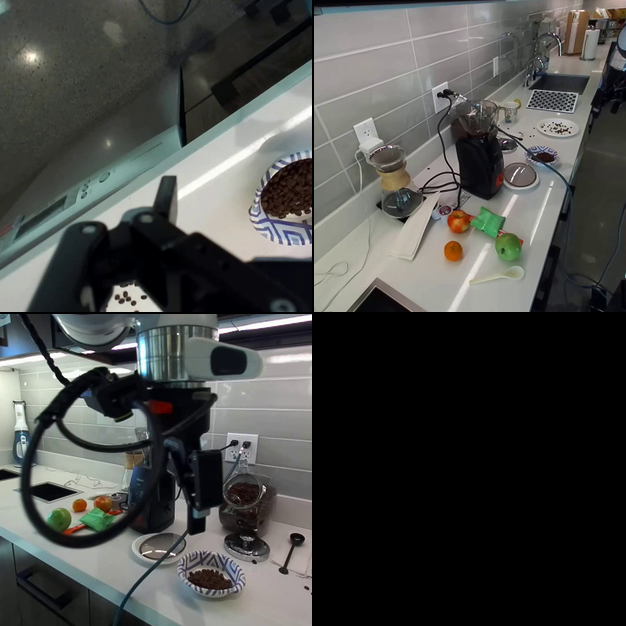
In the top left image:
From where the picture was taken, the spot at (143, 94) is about 117.1 centimetres away.
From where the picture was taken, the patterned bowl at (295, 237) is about 43.0 centimetres away.
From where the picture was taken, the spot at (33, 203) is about 74.3 centimetres away.
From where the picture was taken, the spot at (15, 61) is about 121.7 centimetres away.
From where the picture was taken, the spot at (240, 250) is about 47.8 centimetres away.
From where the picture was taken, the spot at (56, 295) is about 8.5 centimetres away.
